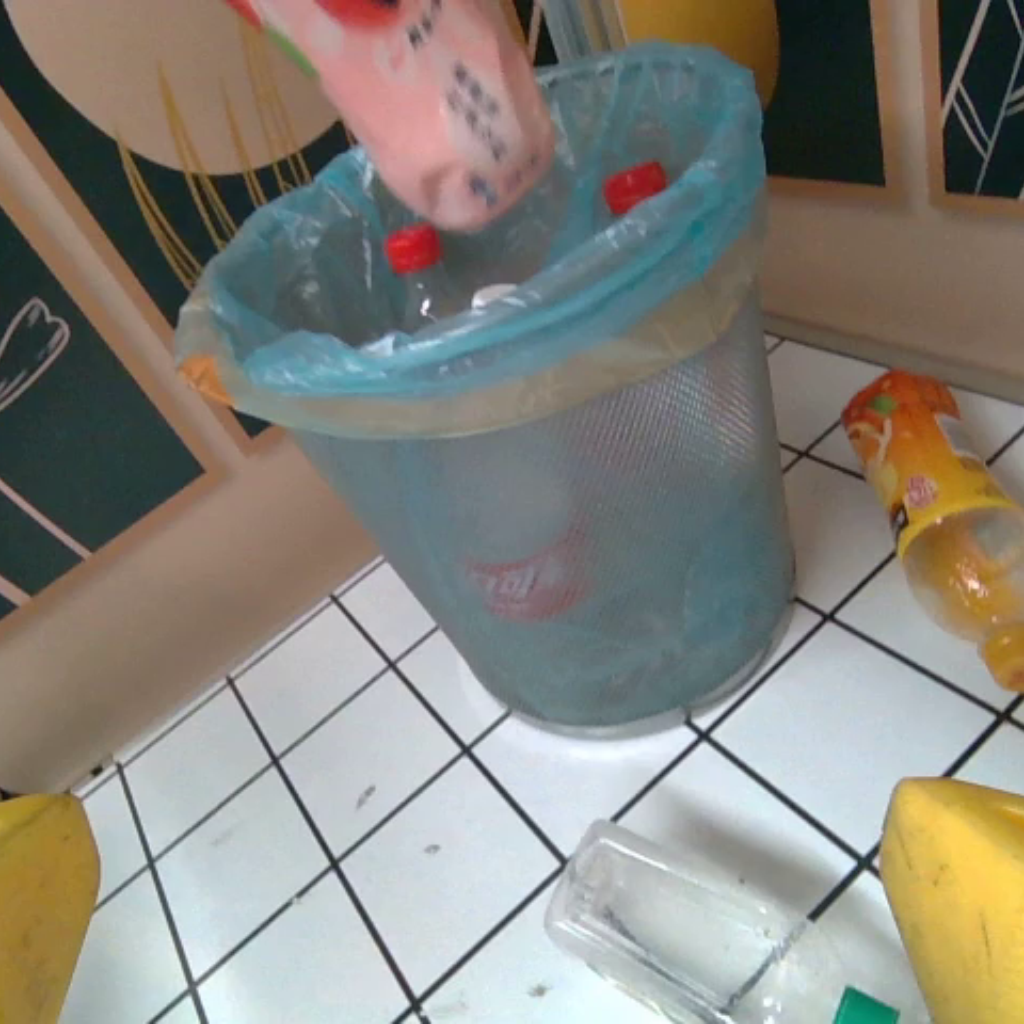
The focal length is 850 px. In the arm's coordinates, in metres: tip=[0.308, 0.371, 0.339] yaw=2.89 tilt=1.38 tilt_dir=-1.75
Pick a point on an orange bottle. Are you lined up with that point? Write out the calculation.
Orange bottle: pixel (946, 502)
Where the gripper would land, going straight down: below the picture
Error right in the picture ≈ 0.161 m
Error up in the picture ≈ 0.287 m
Picture right, in the arm's axes = (cos(yaw), sin(yaw)) = (cos(2.89), sin(2.89)) = (-0.969, 0.249)
Picture up, in the arm's axes = (-sin(yaw), cos(yaw)) = (-0.249, -0.969)
Move = error right × picture right + error up × picture up = 0.161 × (-0.969, 0.249) + 0.287 × (-0.249, -0.969) = (-0.227, -0.238) m
Goal = tip + move = (0.308, 0.371) + (-0.227, -0.238) = (0.081, 0.133) m
Length of the move = √((-0.227)² + (-0.238)²) = 0.329 m
Lined up (within 0.02 m)? 0.329 ≥ 0.02, so no
